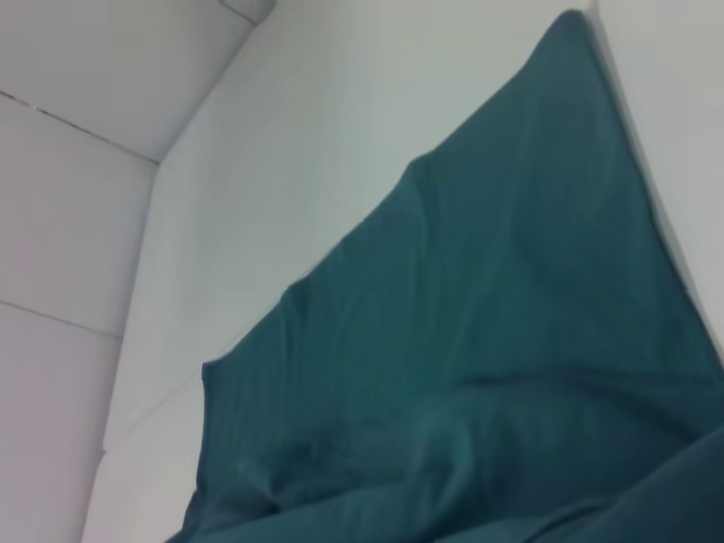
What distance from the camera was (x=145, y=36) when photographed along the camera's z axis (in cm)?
120.8

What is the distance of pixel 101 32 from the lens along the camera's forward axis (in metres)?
1.20

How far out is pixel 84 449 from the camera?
3.751 ft

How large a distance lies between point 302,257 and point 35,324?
69.9 cm

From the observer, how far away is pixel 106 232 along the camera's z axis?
1353mm

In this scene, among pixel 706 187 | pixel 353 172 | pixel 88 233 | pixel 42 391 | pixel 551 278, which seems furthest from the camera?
pixel 88 233

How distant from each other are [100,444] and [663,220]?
105.5cm

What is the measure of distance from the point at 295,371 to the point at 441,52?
0.31m

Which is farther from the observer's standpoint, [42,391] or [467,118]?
[42,391]

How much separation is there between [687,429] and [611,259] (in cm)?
10.2

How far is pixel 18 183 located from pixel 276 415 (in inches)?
35.69

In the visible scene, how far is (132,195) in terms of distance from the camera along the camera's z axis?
4.685 feet

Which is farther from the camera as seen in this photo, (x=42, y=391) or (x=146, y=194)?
(x=146, y=194)

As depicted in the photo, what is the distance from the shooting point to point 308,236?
71.0 cm

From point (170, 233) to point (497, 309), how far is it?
87.4 cm

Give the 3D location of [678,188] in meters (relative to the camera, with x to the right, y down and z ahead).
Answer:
(0.159, -0.044, 0.356)

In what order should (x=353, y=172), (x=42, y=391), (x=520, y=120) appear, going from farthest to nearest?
(x=42, y=391)
(x=353, y=172)
(x=520, y=120)

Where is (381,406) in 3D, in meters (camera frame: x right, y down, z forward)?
(0.009, 0.097, 0.496)

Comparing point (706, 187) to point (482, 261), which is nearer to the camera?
point (706, 187)

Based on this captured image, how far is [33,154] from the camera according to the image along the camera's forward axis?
51.75 inches

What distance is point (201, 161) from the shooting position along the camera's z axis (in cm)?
117.6

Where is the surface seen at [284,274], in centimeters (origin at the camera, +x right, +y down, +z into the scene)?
(-9.0, 0.1, 72.8)

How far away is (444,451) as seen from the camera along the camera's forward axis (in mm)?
413
